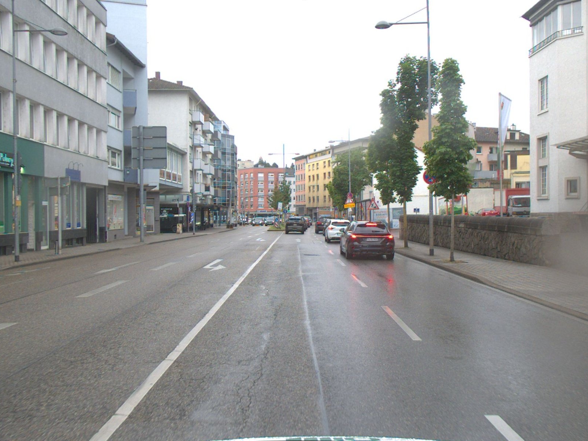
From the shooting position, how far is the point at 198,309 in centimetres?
1017

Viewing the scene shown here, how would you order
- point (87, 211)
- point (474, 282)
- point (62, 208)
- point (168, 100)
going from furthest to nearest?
point (168, 100) > point (87, 211) > point (62, 208) > point (474, 282)

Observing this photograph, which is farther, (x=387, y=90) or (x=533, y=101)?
(x=533, y=101)

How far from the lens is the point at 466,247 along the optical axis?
24905mm

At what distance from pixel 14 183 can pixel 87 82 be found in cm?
1382

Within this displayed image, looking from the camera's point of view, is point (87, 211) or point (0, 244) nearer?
point (0, 244)

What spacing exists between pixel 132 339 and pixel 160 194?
172ft

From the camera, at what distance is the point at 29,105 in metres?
28.2

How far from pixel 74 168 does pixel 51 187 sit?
517cm

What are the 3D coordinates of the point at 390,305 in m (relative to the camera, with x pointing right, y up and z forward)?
(1.82, -1.51, 11.10)

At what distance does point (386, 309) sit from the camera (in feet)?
34.5

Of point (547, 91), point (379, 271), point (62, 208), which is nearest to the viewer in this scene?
point (379, 271)

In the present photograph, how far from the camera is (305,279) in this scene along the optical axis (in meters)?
15.3

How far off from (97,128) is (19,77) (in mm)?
10585

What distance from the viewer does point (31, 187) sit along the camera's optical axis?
29.7 meters

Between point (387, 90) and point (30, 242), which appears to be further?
point (30, 242)

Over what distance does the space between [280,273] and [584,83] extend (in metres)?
27.7

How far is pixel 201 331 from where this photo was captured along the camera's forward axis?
27.1 ft

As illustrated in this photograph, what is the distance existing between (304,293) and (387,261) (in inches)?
391

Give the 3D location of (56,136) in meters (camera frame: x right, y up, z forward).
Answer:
(-12.50, 4.21, 31.35)

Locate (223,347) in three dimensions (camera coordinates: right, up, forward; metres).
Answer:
(-0.87, -1.49, 7.33)

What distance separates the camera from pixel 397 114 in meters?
27.5

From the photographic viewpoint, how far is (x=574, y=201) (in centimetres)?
3622
